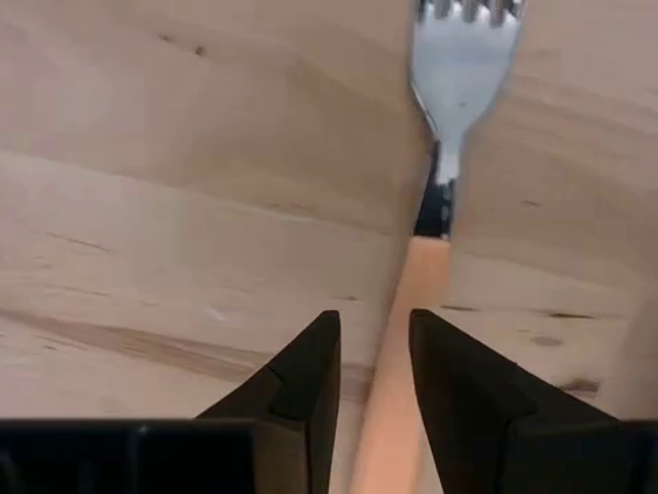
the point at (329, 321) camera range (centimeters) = 10
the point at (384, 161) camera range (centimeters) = 11
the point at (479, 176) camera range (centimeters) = 11
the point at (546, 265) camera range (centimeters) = 12
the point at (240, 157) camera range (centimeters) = 11
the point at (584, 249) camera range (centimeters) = 12
